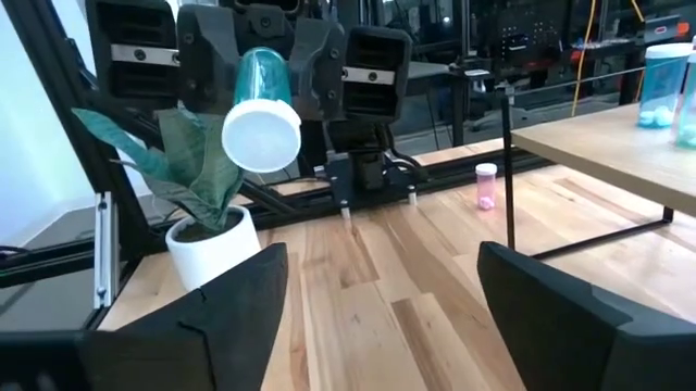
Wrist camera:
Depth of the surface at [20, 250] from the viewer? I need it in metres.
0.536 meters
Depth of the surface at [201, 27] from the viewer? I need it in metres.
0.183 meters
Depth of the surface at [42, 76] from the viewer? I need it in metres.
0.409 meters
